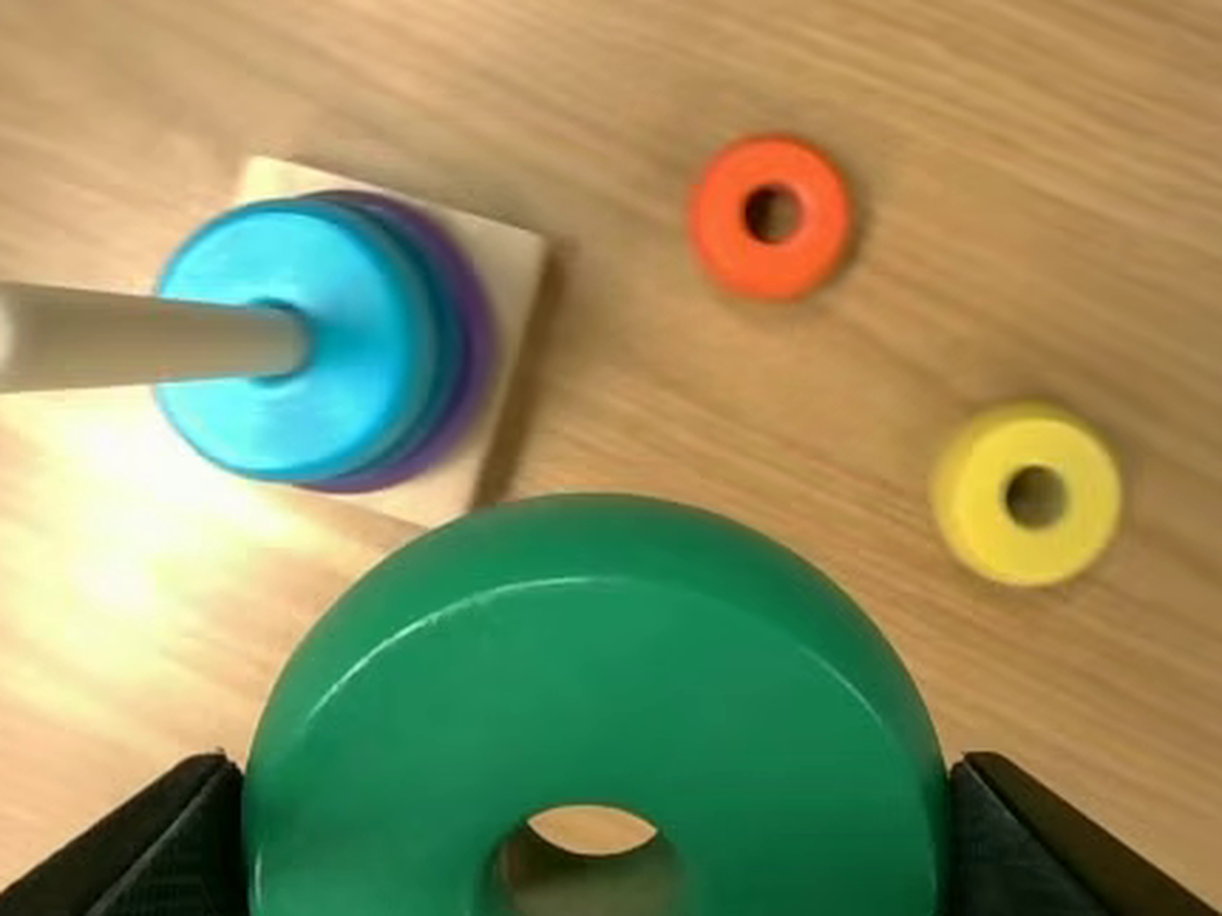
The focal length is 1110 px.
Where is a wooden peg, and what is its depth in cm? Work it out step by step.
Location: (129, 336)
Edges: (110, 293), (110, 387)
Size in pixels = 387 - 293 = 94 px
Physical size: about 1.3 cm
Depth = focal length * physical size / size in pixels = 1110 * 1.3 / 94 = 15.4 cm
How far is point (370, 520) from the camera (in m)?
0.318
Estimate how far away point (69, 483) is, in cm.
32.3
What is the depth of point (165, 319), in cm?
17.1
